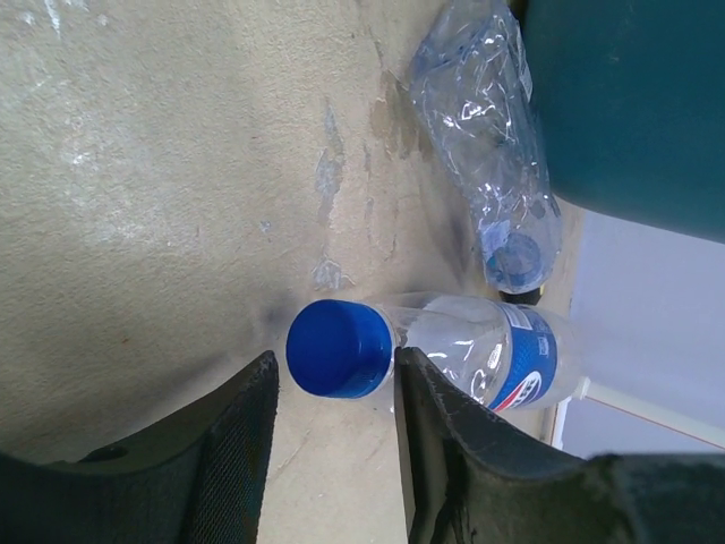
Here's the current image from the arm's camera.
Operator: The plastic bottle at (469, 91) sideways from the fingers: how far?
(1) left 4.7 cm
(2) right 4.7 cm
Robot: (2) right 4.7 cm
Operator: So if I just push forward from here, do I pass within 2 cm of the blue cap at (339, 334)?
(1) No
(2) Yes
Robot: (2) Yes
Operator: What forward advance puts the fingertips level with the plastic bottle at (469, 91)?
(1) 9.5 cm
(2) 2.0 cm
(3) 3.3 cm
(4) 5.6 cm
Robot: (1) 9.5 cm
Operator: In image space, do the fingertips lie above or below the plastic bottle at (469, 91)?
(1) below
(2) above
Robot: (1) below
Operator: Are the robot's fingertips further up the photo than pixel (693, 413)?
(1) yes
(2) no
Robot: (1) yes
